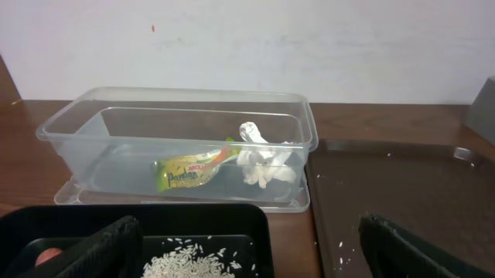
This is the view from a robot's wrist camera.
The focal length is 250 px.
Query: Lateral shift needed to align the end effector with the black tray at (40, 228)? Answer in a sentence.
Result: Laterally, the black tray at (40, 228) lies away from the gripper tips by 22.7 cm to the left.
Query: Looking at this wrist-camera photo, should the end effector go up or down to be pointed right at the black tray at (40, 228)? Answer in a sentence.
Result: In the camera picture, the jaws need to travel toward the black tray at (40, 228) by going down.
Query: If the hand keeps moving straight where it points, how far until the fingertips are level with the black tray at (40, 228)? Answer in a sentence.
Result: The approach depth from the fingertips to the black tray at (40, 228) is about 12.9 cm.
